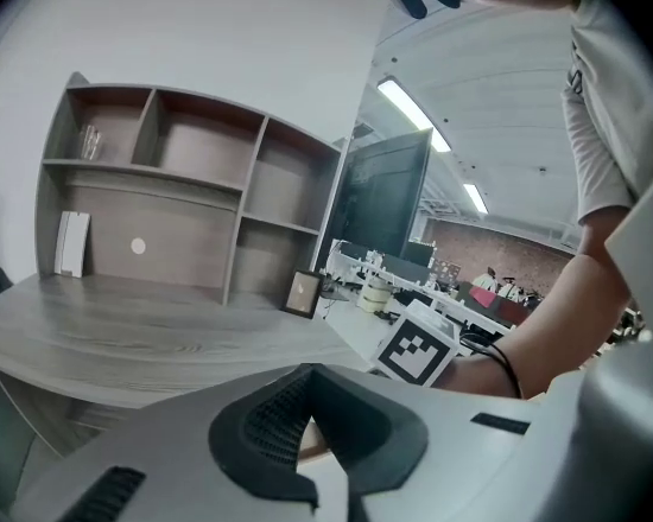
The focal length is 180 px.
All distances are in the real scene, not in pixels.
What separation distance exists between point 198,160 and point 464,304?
2.519 m

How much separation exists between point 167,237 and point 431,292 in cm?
244.7

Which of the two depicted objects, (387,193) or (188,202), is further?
(387,193)

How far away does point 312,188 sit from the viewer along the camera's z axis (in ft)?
2.164

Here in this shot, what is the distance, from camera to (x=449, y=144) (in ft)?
5.730

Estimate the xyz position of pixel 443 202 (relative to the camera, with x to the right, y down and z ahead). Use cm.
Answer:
(287.5, -146.0, 395.9)

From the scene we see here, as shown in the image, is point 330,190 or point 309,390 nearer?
point 309,390

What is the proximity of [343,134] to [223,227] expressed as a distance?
0.601 metres

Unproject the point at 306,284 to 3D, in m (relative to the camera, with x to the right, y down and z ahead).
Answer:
(-0.065, 0.077, 0.587)

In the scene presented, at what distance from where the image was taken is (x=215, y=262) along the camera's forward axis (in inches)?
21.66

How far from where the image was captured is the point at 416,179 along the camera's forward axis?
32.70 inches

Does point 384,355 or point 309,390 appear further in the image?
point 384,355

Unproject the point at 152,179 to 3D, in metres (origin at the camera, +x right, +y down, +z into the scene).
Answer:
(-0.507, -0.255, 0.368)

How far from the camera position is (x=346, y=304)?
315.1 cm

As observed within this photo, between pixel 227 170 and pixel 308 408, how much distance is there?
0.639 meters

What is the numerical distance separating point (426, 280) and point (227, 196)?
2.353 metres

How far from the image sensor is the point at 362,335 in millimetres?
2206

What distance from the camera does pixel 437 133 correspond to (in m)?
1.615

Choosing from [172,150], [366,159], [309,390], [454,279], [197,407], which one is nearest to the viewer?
[197,407]

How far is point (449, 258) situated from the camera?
4521 millimetres

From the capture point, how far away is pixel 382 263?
2826mm

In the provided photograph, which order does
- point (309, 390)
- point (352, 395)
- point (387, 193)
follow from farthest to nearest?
point (387, 193) → point (309, 390) → point (352, 395)

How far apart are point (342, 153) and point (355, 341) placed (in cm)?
200.8
